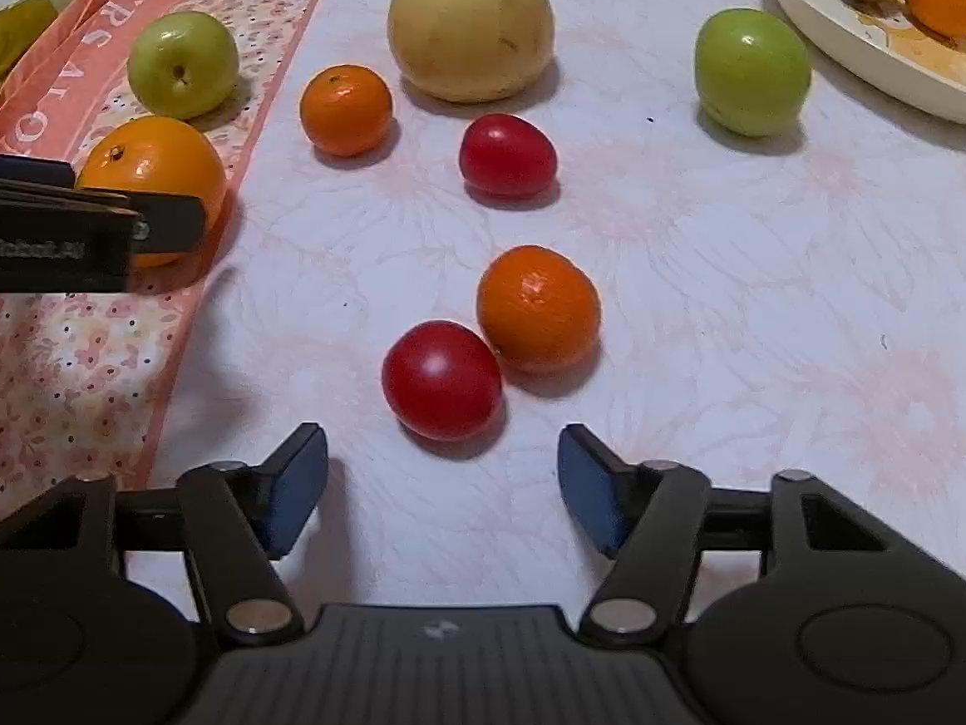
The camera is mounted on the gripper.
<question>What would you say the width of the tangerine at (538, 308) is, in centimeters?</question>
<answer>About 3.1 centimeters</answer>
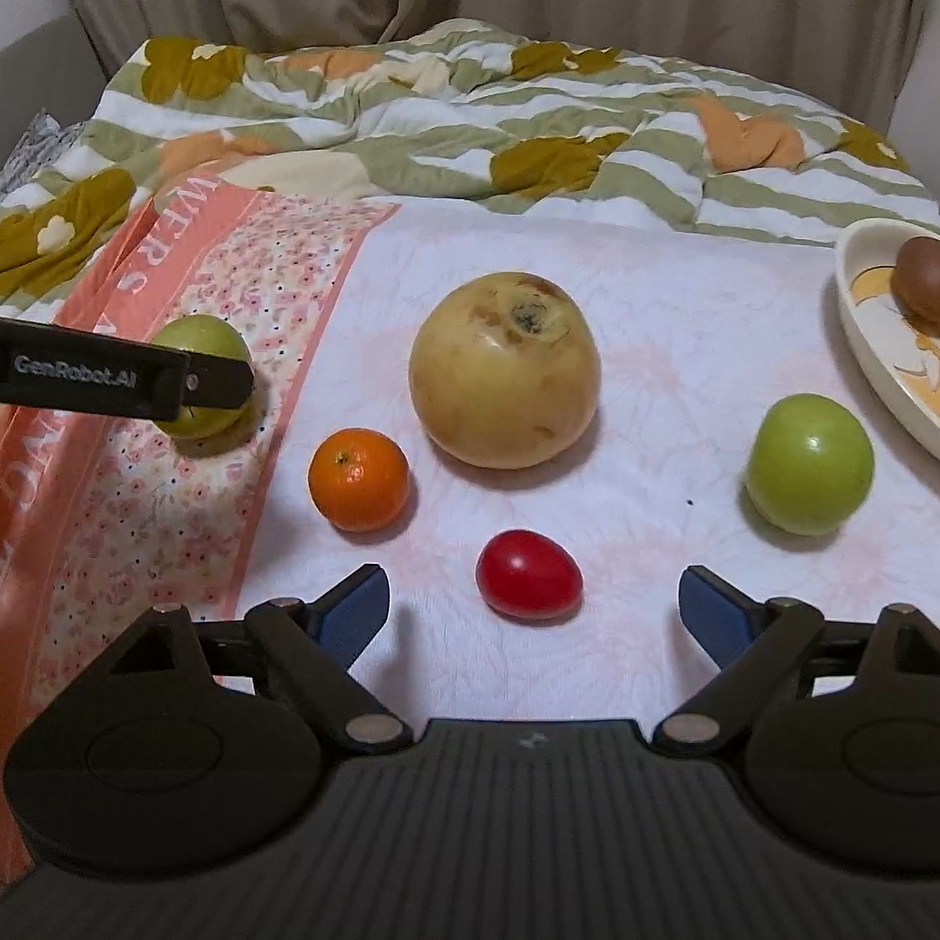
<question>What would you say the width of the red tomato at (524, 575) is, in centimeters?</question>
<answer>About 3.3 centimeters</answer>
